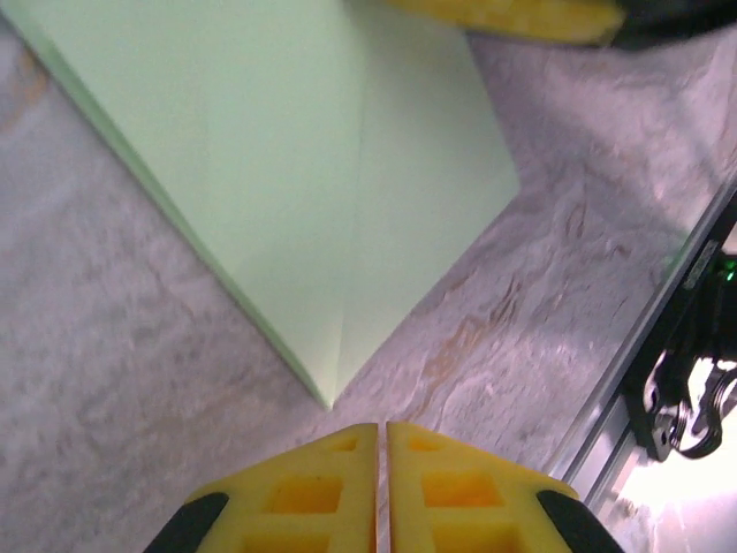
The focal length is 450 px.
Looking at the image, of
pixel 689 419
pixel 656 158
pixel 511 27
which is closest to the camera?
pixel 511 27

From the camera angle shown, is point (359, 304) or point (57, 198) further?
point (359, 304)

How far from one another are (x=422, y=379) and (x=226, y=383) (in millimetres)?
61

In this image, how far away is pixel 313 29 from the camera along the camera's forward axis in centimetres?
10.2

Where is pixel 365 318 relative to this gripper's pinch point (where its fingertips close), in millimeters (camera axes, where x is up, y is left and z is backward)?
(24, 4, -29)

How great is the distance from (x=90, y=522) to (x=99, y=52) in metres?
0.088

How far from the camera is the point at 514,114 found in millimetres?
150

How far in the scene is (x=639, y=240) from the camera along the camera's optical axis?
22.0cm

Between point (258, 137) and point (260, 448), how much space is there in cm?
7.2

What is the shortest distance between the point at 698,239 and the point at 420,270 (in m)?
0.229

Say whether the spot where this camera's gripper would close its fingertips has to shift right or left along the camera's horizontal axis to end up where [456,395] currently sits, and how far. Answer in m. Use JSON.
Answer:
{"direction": "right", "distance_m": 0.026}

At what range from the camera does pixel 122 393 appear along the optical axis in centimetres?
8.8

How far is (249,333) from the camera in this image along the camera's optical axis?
4.02 inches

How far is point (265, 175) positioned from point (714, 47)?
27.9cm

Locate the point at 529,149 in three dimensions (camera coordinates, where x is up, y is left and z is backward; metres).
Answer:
(0.045, -0.054, -0.157)

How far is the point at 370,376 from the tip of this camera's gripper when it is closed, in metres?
0.034

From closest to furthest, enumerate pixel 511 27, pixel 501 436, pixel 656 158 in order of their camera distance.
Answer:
pixel 511 27 → pixel 501 436 → pixel 656 158

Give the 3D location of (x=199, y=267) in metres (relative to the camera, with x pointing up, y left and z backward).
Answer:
(0.002, 0.036, -0.094)

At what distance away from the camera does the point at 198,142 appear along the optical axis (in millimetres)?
90

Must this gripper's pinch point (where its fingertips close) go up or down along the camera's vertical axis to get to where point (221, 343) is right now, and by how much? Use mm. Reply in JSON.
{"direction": "up", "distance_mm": 20}

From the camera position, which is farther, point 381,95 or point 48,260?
point 381,95

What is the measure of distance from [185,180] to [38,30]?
3.2cm

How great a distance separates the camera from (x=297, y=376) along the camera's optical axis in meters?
0.111

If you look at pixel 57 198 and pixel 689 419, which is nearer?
pixel 57 198

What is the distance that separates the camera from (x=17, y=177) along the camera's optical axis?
74mm

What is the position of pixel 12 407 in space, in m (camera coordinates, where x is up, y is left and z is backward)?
(-0.022, 0.062, -0.077)

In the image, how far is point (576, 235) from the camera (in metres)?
0.183
